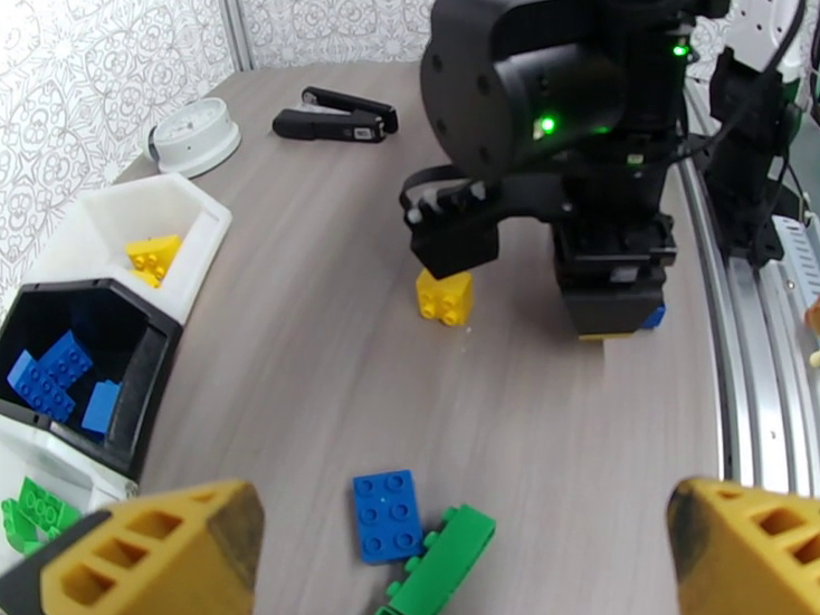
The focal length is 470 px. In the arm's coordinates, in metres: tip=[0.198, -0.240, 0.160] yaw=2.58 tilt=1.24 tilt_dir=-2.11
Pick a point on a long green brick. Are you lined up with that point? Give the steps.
Long green brick: at (445, 556)
Spot straight below the gripper: (477, 588)
Offset right in the picture ≈ -0.015 m
Offset up in the picture ≈ 0.014 m
Picture right, in the arm's axes = (cos(yaw), sin(yaw)) = (cos(2.58), sin(2.58)) = (-0.846, 0.533)
Picture up, in the arm's axes = (-sin(yaw), cos(yaw)) = (-0.533, -0.846)
Move = offset right * picture right + offset up * picture up = -0.015 * (-0.846, 0.533) + 0.014 * (-0.533, -0.846) = (0.005, -0.020) m
New position = tip + move = (0.198, -0.240) + (0.005, -0.020) = (0.203, -0.260) m
Length of the move = sqrt(0.005^2 + (-0.020)^2) = 0.021 m
Lined up (within 0.02 m)? 0.021 >= 0.02, so no
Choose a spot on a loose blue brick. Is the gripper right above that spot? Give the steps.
Loose blue brick: at (388, 515)
Spot straight below the gripper: (477, 588)
Offset right in the picture ≈ -0.044 m
Offset up in the picture ≈ 0.037 m
Picture right, in the arm's axes = (cos(yaw), sin(yaw)) = (cos(2.58), sin(2.58)) = (-0.846, 0.533)
Picture up, in the arm's axes = (-sin(yaw), cos(yaw)) = (-0.533, -0.846)
Move = offset right * picture right + offset up * picture up = -0.044 * (-0.846, 0.533) + 0.037 * (-0.533, -0.846) = (0.018, -0.055) m
New position = tip + move = (0.198, -0.240) + (0.018, -0.055) = (0.216, -0.295) m
Length of the move = sqrt(0.018^2 + (-0.055)^2) = 0.058 m
Lined up (within 0.02 m)? 0.058 >= 0.02, so no
